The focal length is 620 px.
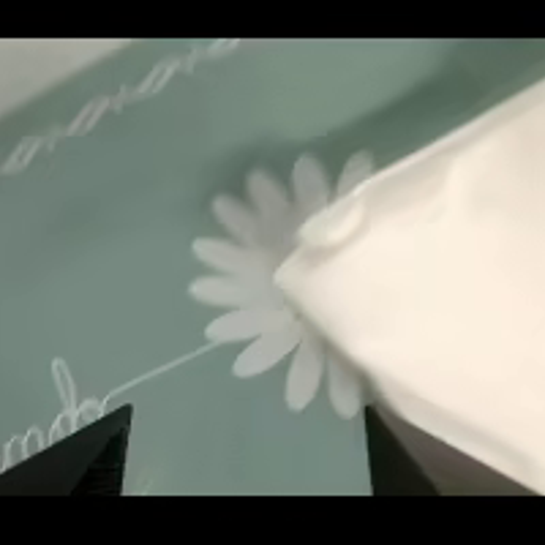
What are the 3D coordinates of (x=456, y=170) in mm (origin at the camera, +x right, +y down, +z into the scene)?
(74, -41, 259)

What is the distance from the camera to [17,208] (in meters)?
0.288

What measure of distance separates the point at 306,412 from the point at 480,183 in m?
0.127

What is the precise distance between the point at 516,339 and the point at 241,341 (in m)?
0.120

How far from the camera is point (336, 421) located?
0.293 metres

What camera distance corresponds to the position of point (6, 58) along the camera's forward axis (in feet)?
0.919

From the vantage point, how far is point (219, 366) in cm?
29.2

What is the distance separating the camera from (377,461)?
0.182 meters

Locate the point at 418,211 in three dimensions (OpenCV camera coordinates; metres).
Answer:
(0.060, -0.025, 0.262)

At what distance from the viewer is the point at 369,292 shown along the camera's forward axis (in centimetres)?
27.0

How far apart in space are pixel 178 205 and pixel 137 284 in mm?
42

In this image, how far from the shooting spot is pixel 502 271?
0.265 meters

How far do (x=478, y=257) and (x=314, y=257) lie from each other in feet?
0.221

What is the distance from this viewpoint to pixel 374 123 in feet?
0.891

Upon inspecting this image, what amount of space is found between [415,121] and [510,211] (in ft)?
0.178

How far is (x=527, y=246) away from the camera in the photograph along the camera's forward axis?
10.32 inches

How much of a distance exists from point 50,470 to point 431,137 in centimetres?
20.2

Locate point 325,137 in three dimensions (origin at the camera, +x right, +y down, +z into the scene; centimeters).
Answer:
(2.3, -5.8, 27.4)
